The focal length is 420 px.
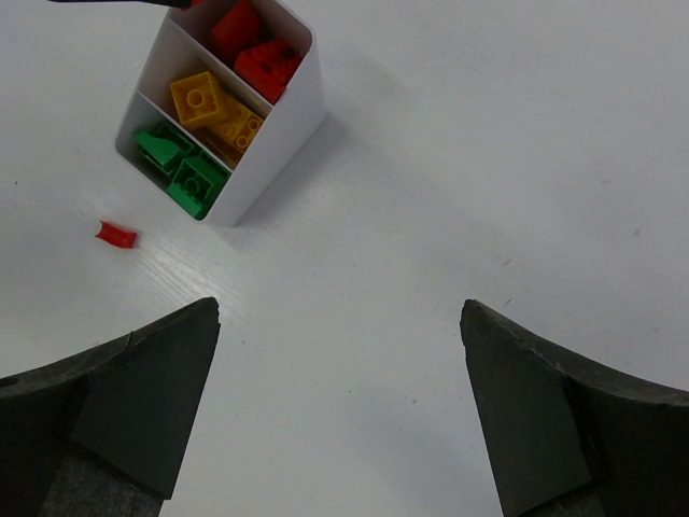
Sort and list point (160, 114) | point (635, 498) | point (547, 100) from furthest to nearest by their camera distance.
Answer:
point (547, 100), point (160, 114), point (635, 498)

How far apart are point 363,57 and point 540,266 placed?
0.25 m

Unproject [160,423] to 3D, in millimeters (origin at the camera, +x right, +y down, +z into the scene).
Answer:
(-49, 43, 107)

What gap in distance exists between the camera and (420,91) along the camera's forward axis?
1.258 feet

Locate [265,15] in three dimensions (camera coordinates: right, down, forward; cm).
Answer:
(-5.9, -16.1, 28.1)

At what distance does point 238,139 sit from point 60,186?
0.19 m

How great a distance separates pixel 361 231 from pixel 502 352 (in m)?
0.28

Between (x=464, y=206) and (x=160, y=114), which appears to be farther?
(x=464, y=206)

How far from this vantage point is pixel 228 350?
0.39m

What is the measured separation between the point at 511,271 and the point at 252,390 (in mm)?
259

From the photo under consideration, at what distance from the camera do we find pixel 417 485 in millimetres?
381

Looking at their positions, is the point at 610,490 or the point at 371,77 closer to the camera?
the point at 610,490

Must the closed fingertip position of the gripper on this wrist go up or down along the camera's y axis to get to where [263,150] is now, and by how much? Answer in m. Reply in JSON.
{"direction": "up", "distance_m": 0.096}

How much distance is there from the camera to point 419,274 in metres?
0.38

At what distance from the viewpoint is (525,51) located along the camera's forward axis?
1.252 feet

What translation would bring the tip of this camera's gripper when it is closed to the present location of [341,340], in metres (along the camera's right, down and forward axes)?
(-0.005, 0.058, 0.234)

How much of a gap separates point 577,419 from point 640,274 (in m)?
0.38

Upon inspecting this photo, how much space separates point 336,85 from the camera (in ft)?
1.26

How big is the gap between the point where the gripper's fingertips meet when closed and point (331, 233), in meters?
0.24

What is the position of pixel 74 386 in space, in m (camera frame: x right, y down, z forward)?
(-0.050, 0.023, 0.075)

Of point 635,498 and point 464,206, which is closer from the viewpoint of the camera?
point 635,498

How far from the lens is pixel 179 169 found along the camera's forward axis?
1.080ft

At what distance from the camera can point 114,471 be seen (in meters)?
0.09

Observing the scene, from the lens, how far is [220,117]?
0.33 meters

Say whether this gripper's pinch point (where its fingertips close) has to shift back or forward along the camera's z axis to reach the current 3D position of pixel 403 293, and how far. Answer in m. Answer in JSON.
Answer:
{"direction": "forward", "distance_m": 0.234}

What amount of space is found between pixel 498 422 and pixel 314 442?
0.31 meters

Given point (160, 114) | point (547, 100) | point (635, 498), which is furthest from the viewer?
point (547, 100)
